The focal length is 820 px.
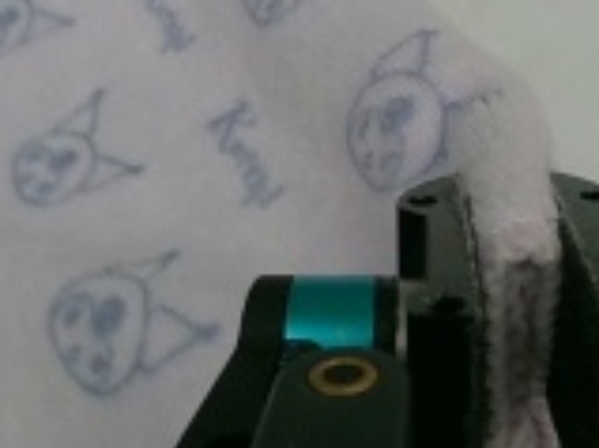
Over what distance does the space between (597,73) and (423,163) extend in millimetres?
54

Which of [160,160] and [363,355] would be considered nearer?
[363,355]

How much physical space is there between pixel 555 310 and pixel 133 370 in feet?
0.297

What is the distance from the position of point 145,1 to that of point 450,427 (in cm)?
16.2

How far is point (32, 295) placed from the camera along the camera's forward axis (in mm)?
180

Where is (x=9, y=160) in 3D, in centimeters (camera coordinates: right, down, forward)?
(-6.6, -1.5, 20.0)

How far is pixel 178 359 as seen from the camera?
0.159 m

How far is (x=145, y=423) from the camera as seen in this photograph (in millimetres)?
151

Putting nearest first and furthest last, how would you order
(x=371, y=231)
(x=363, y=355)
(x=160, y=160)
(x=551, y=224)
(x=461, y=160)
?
(x=363, y=355), (x=551, y=224), (x=461, y=160), (x=371, y=231), (x=160, y=160)

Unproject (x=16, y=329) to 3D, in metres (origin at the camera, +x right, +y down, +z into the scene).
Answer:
(-0.056, 0.021, 0.177)

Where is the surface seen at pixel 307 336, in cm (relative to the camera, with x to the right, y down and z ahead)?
(0.1, 1.1, 8.4)

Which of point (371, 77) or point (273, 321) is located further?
point (371, 77)

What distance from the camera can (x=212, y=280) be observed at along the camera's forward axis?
0.555ft

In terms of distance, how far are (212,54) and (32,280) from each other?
0.065 metres

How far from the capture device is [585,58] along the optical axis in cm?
17.8

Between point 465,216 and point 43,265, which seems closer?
point 465,216

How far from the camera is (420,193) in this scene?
0.110m

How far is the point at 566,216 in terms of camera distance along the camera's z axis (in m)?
0.099

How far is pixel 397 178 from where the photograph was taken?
0.514ft

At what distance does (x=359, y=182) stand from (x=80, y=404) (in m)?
0.067

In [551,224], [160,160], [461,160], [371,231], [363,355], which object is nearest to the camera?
[363,355]

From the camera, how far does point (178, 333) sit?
164 millimetres

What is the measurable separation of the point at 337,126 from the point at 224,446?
0.106 meters
